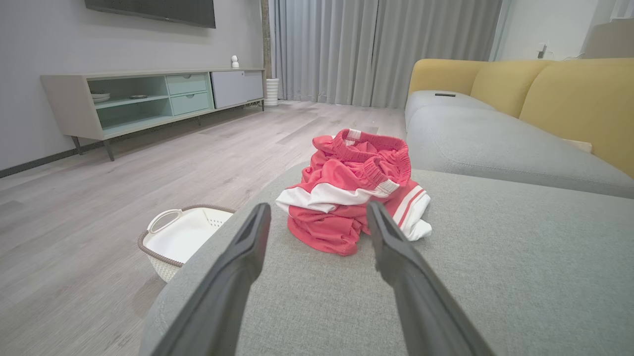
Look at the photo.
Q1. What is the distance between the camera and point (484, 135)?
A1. 0.847 m

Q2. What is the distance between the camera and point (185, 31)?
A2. 2.253 m

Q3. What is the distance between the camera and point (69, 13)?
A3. 1.383 m

